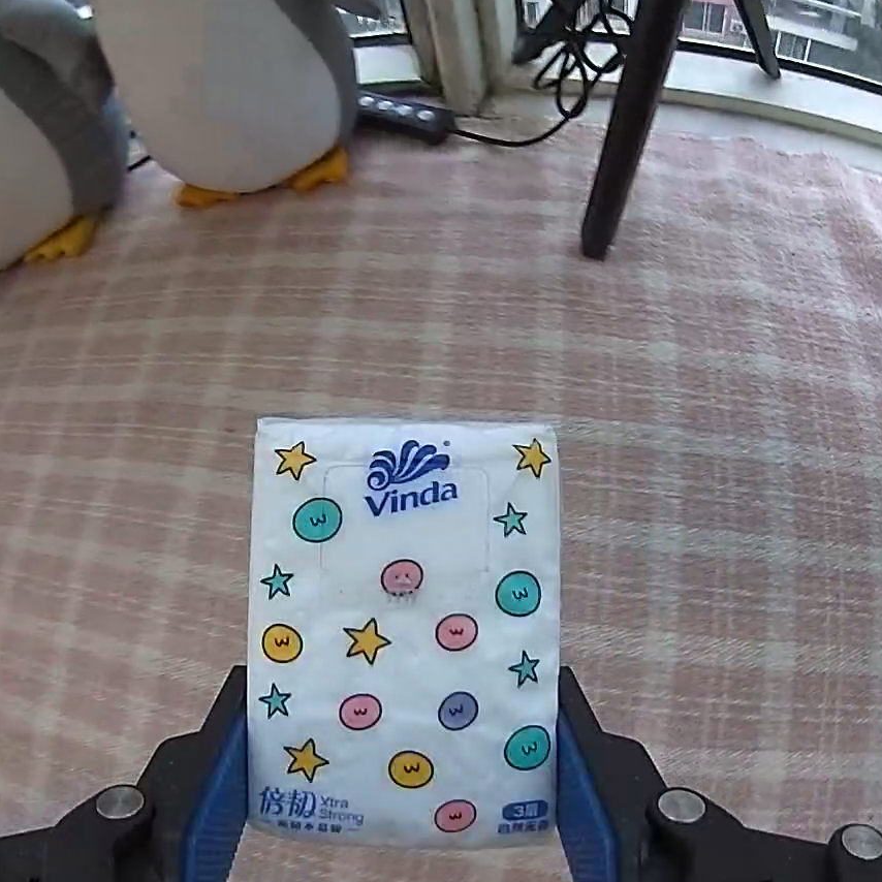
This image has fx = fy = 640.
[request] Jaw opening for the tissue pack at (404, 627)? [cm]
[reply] 5.1 centimetres wide.
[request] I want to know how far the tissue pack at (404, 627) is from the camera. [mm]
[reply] About 101 millimetres from the camera.
